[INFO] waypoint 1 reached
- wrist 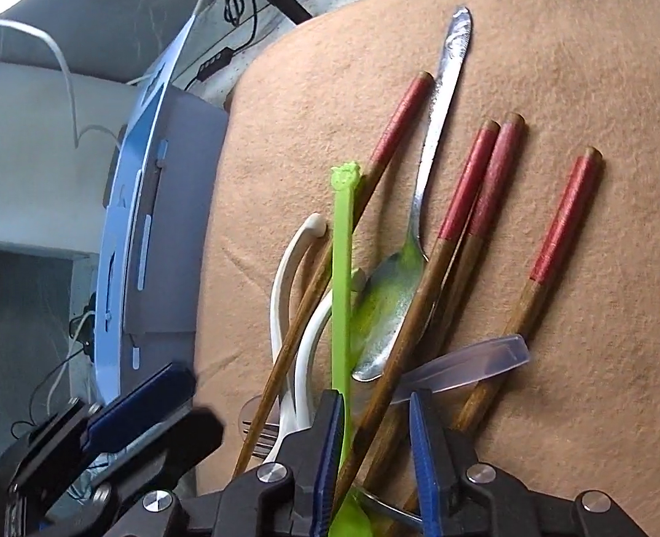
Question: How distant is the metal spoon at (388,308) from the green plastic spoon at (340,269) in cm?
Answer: 2.3

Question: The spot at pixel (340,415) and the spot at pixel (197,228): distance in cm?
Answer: 20.1

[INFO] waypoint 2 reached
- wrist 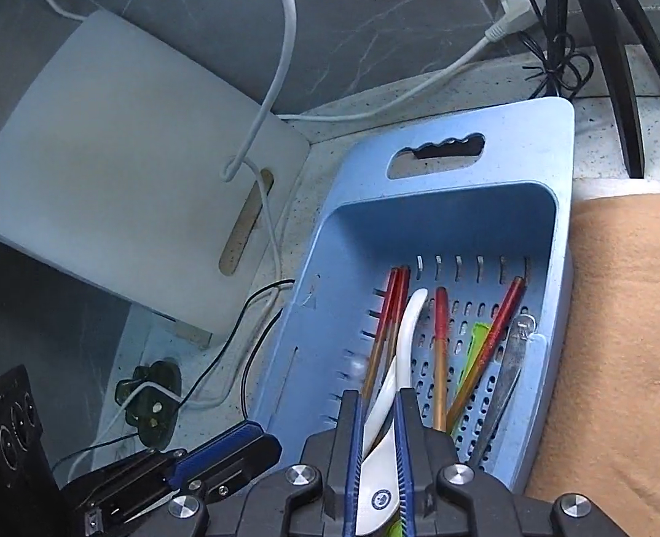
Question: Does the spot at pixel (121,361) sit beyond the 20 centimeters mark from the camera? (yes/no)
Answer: yes

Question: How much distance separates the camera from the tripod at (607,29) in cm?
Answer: 14.5

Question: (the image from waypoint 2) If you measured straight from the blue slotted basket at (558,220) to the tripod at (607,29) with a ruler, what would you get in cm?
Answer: 13.6

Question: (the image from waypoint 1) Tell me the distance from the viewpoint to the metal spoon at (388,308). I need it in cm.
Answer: 13.5

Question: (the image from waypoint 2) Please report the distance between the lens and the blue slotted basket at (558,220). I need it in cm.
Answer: 14.4

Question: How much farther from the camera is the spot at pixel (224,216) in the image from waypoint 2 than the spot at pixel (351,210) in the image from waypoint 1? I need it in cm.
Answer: 28.8

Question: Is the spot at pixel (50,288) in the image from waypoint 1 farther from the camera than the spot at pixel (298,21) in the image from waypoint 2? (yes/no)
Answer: yes

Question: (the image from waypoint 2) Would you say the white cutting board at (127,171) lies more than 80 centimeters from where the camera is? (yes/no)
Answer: no

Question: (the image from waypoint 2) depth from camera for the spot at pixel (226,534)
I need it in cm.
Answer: 6.3

